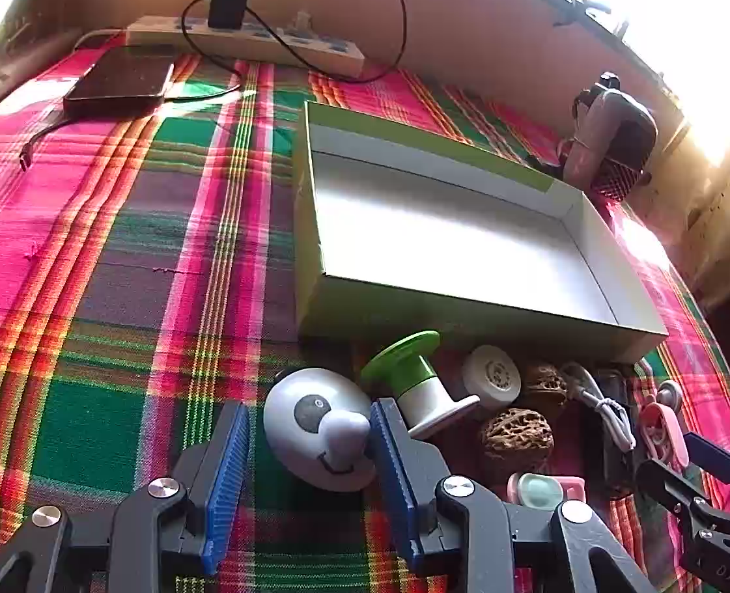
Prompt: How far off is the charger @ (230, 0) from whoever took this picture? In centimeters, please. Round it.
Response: 31 cm

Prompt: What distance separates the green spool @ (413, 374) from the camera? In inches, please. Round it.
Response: 5 in

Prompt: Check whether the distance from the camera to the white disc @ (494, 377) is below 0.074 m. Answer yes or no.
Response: no

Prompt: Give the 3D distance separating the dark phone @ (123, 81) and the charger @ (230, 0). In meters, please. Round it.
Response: 0.17 m

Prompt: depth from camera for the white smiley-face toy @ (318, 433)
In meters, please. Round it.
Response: 0.11 m

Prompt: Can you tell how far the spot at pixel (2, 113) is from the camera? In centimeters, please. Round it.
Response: 18 cm

